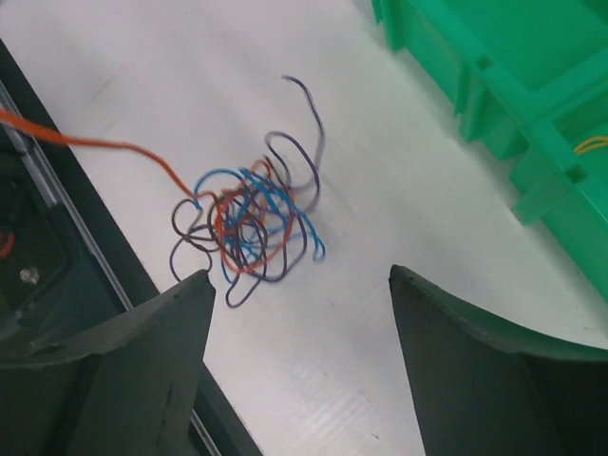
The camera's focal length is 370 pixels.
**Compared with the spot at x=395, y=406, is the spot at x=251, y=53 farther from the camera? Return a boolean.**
true

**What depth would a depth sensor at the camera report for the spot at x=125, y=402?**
Roughly 7.7 cm.

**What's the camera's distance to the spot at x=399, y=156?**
That's 25.5 cm.

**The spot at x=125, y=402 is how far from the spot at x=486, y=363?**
Looks like 7.4 cm.

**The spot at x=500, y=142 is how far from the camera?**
I'd estimate 21.0 cm.

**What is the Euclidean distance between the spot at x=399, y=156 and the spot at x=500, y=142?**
About 6.4 cm apart.

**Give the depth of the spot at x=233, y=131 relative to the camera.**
The depth is 29.7 cm.

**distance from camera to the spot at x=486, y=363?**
7.3 cm, roughly.

